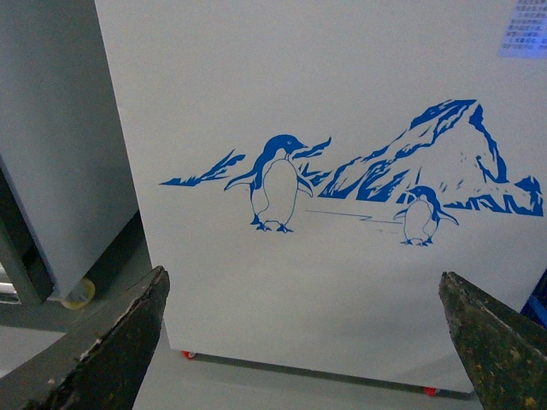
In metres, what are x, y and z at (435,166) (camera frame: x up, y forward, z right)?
(0.044, 0.339, 0.162)

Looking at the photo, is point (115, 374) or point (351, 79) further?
point (351, 79)

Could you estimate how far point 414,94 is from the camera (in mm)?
307

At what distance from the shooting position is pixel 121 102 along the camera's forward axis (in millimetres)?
343

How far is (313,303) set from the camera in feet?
1.493

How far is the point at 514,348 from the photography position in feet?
0.237

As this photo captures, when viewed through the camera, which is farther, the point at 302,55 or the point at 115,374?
the point at 302,55

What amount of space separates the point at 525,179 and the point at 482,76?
0.115 m

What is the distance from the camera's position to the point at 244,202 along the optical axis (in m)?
0.387

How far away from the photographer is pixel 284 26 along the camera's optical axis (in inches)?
11.46

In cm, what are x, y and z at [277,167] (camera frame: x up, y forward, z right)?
(4.5, 36.0, 0.4)

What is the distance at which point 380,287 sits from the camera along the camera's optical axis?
0.423 metres

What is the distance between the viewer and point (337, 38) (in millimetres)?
291

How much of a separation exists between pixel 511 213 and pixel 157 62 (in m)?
0.385

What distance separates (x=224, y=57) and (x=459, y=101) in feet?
0.703

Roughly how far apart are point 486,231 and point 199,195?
12.60 inches

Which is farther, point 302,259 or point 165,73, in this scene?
point 302,259

